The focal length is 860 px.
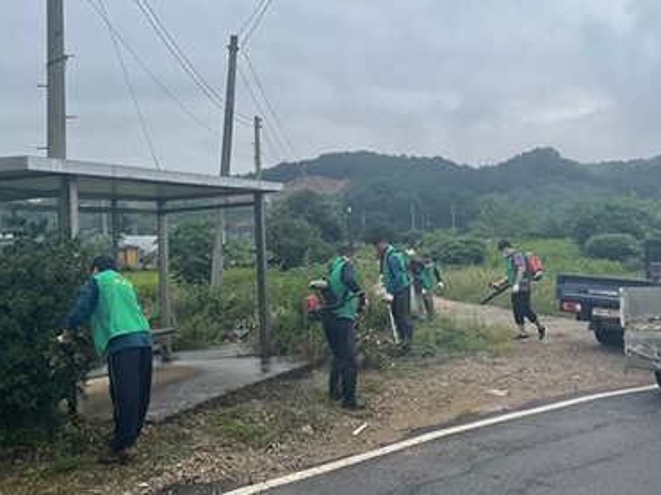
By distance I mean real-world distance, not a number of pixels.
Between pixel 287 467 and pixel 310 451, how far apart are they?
1.85 feet

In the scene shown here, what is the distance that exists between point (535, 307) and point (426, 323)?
7760 millimetres

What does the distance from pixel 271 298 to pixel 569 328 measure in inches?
267

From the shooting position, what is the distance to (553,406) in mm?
8837

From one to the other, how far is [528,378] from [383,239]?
276cm

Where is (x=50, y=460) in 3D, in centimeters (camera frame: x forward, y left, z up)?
(649, 208, -159)

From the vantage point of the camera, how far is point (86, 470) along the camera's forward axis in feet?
20.9

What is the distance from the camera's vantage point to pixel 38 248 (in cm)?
715

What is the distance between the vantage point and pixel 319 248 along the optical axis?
2735 cm

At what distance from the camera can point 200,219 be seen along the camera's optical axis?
21664 mm

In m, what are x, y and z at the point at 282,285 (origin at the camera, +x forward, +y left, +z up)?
(14.30, 0.79, -0.64)

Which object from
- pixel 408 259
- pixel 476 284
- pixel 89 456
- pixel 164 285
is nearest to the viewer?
pixel 89 456

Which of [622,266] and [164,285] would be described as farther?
[622,266]

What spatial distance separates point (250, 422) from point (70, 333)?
6.69 ft

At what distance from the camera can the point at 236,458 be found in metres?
6.84

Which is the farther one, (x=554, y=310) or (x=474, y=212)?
(x=474, y=212)

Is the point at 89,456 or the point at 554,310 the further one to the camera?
the point at 554,310

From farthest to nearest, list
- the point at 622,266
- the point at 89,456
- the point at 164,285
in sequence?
1. the point at 622,266
2. the point at 164,285
3. the point at 89,456

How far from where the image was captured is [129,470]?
6397mm

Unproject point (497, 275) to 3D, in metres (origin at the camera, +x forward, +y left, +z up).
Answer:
(27.57, -5.45, -0.90)

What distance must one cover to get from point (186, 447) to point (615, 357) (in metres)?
7.96

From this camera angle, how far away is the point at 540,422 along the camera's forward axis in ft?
26.3

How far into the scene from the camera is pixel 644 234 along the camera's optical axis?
46.3 meters
